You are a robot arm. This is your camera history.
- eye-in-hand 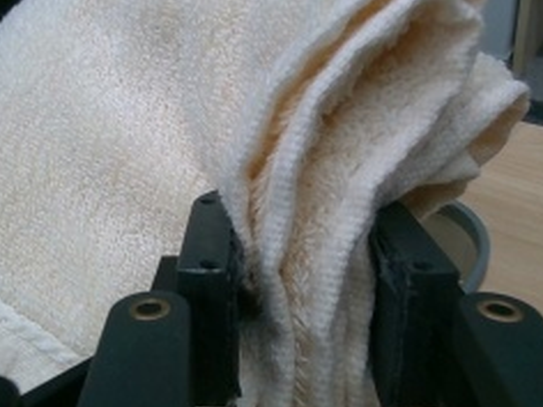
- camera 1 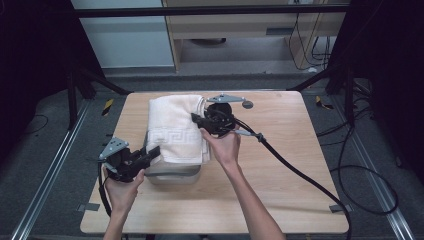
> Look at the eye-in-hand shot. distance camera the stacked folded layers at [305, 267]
~8.3 centimeters
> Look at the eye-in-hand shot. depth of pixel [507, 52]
~134.4 centimeters
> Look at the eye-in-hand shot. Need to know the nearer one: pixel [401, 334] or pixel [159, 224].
Pixel [401, 334]
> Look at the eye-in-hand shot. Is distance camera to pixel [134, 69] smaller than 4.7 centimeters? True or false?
False
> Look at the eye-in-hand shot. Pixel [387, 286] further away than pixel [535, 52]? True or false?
False
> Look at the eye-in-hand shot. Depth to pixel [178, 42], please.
~10.1 centimeters
